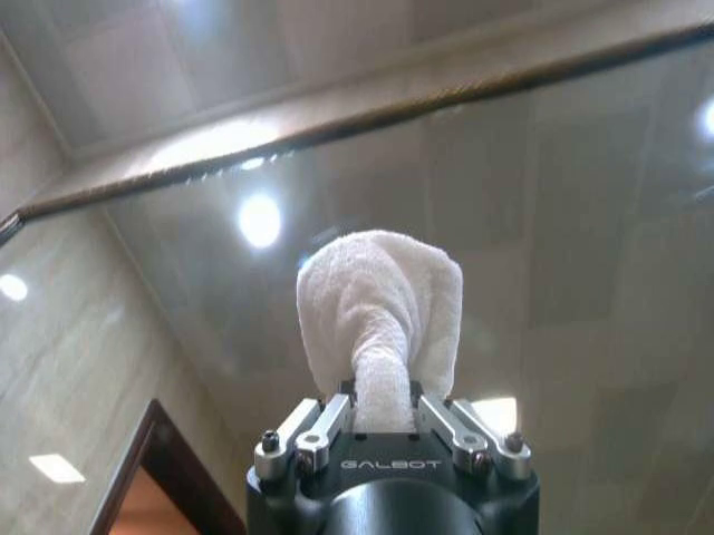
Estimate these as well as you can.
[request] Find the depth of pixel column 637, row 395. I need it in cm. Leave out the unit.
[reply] 139.6
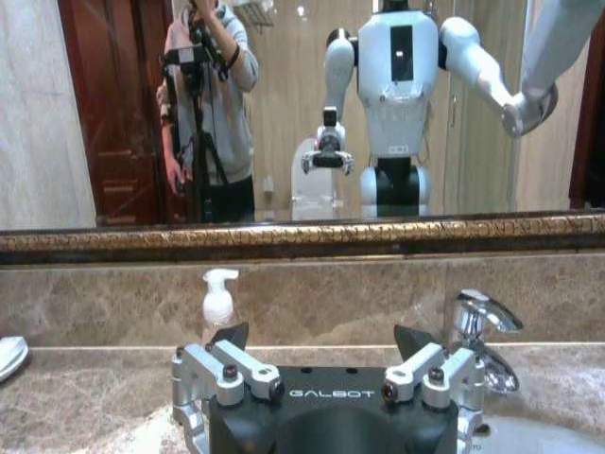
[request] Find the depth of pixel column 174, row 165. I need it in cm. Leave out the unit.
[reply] 145.6
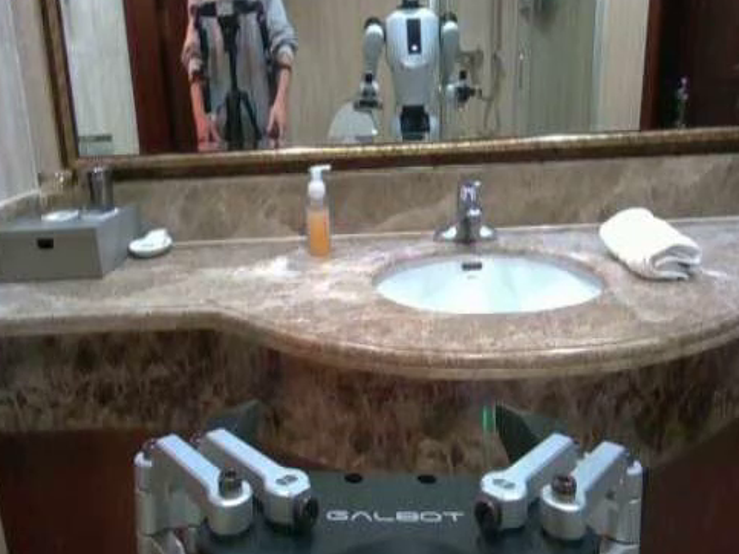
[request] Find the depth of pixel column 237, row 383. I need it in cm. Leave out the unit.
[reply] 98.6
